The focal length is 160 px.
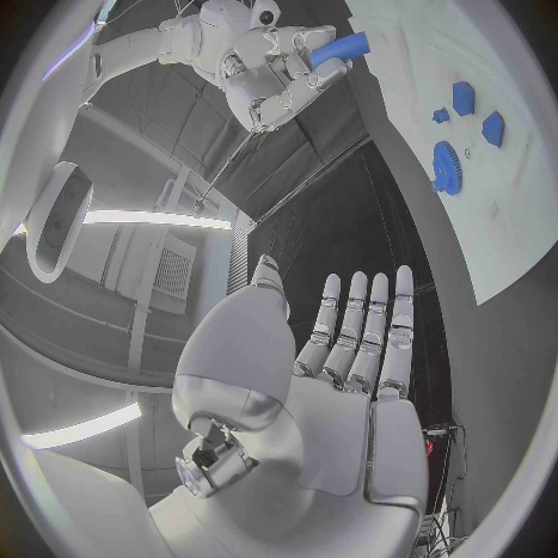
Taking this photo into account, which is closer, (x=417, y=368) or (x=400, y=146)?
(x=400, y=146)

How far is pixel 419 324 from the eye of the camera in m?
0.345

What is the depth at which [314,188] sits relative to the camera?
2.709ft

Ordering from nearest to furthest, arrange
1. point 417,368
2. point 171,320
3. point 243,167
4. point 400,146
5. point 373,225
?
point 400,146
point 417,368
point 373,225
point 243,167
point 171,320

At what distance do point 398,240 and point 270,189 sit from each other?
792mm

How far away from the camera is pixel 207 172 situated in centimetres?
85.5

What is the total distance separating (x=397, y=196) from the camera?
47.4 centimetres

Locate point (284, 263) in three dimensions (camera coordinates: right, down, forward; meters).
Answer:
(0.030, -0.066, 0.834)

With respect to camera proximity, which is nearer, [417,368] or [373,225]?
[417,368]

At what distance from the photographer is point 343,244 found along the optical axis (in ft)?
1.993

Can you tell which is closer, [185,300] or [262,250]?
[262,250]

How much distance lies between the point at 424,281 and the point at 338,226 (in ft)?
1.267

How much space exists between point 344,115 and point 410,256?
68.7cm

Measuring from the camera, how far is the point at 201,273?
1.723 meters

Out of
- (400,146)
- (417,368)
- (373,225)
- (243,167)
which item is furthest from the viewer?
(243,167)

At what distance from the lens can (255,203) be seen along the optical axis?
1050mm

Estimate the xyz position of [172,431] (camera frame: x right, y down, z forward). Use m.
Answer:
(-0.954, 1.085, 0.995)

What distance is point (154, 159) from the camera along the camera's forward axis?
1512 millimetres

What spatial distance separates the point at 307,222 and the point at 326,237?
15.5 cm

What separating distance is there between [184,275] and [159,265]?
11.33 inches

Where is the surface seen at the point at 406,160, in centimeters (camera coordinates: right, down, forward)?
(20.5, -15.4, 18.3)

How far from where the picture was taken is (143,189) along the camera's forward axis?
1410 mm

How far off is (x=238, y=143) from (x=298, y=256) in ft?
1.988
